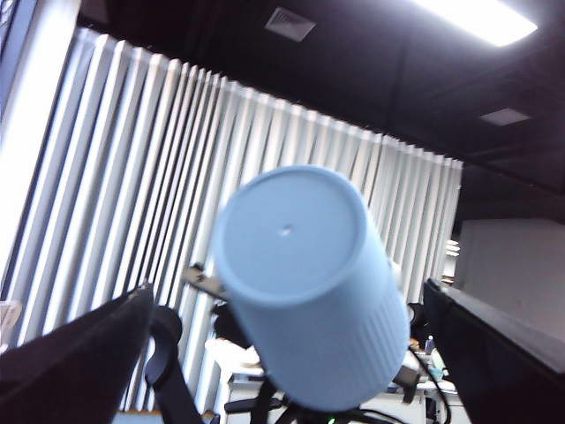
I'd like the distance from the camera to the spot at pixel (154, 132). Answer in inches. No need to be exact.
104 inches

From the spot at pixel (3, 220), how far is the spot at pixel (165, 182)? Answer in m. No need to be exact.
0.91 metres

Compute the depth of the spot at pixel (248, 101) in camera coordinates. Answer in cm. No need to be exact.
294 centimetres

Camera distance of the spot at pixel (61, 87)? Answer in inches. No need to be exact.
96 inches

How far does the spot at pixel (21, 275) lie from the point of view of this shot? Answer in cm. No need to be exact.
232 centimetres

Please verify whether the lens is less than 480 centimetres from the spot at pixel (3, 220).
Yes

